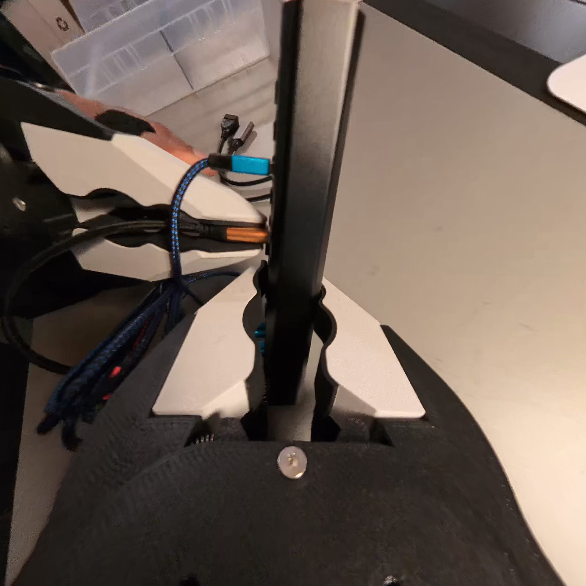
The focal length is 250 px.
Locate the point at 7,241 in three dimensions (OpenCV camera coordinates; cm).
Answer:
(-15.4, -2.8, 13.3)

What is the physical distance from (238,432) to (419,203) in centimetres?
23.4

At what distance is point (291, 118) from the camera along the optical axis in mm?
79

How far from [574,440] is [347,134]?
0.310 meters

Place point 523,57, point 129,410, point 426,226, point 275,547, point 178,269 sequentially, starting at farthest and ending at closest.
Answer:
1. point 523,57
2. point 426,226
3. point 178,269
4. point 129,410
5. point 275,547

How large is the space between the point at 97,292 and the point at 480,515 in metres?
0.349

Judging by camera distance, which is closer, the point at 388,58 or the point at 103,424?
the point at 103,424

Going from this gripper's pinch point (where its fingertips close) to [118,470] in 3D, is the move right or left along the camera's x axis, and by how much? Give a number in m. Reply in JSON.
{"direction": "left", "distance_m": 0.036}

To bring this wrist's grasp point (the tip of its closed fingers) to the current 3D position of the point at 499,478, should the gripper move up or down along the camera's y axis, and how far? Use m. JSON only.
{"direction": "down", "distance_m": 0.053}

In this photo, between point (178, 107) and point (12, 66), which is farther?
point (12, 66)

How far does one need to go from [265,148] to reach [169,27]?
213 millimetres

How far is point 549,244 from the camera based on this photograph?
0.181 meters

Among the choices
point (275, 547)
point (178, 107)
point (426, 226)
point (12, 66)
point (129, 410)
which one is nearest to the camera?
point (275, 547)

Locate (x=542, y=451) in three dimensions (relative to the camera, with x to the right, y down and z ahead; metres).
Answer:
(0.142, 0.090, 0.140)

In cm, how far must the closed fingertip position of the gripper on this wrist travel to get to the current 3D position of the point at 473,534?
12.8

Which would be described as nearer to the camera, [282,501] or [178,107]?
[282,501]

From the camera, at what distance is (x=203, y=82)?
38.6cm

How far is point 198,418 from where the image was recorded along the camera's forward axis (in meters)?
0.062

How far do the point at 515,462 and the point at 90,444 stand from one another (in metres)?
0.203

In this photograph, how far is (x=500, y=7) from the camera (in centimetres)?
29.4

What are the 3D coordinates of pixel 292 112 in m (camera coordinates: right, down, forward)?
(0.000, -0.057, 0.078)

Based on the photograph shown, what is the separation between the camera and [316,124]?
79mm

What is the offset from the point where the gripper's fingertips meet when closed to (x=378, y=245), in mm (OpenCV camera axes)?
(76, -28, 60)

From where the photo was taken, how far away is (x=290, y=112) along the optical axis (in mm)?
78

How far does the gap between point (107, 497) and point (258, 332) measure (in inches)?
3.51

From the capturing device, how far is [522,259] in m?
0.181

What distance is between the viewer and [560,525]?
128mm
